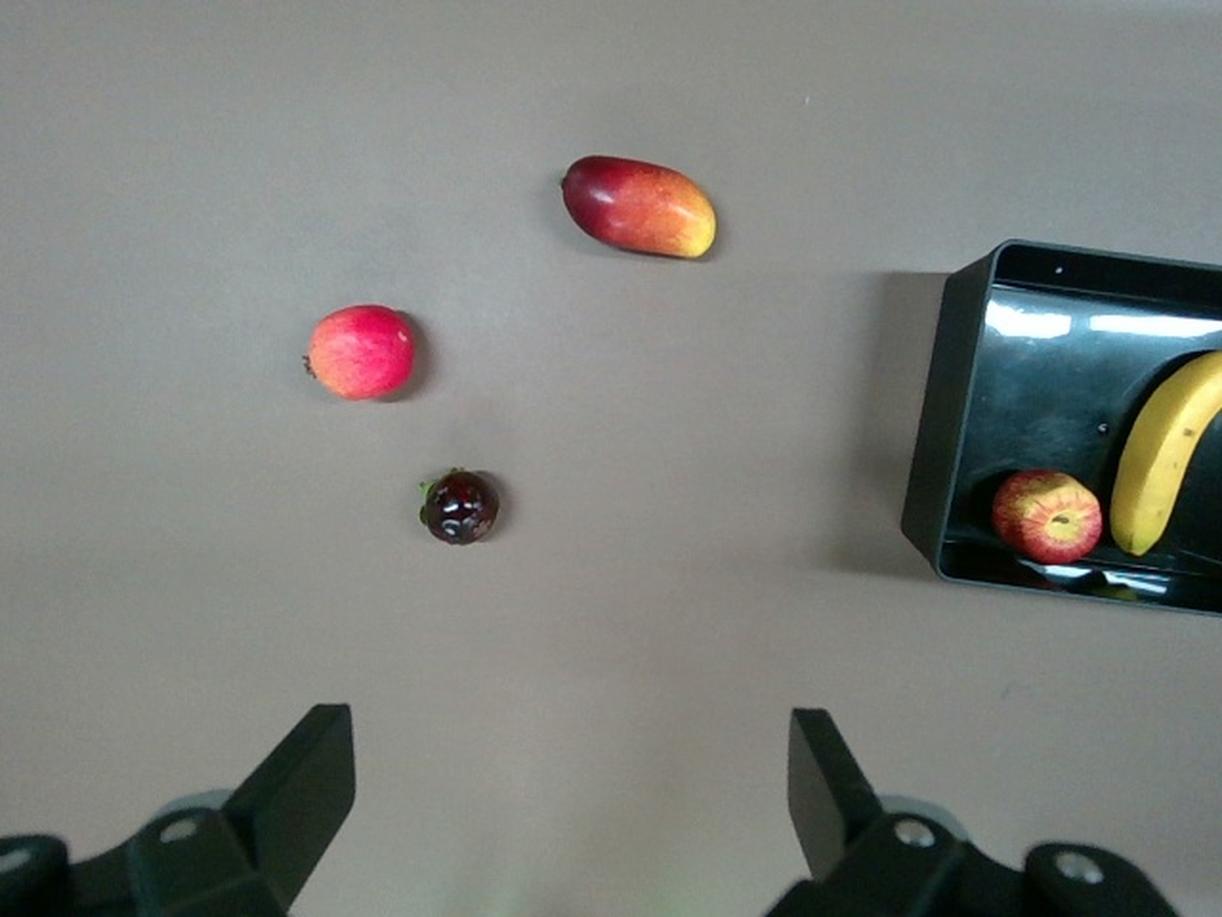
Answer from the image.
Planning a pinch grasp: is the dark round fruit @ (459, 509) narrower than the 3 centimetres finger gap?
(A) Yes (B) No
B
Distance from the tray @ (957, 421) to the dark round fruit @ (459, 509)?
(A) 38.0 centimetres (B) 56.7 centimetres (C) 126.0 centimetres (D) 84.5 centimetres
A
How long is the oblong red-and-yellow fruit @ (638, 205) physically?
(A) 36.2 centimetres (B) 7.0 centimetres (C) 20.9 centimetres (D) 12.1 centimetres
D
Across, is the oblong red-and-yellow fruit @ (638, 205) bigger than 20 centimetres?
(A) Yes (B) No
B
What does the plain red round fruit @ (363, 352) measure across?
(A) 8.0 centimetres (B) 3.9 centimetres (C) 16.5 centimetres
A
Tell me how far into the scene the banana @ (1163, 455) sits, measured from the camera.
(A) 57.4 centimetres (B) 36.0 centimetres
A
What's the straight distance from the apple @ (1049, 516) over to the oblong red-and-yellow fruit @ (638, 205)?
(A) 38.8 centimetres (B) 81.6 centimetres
A
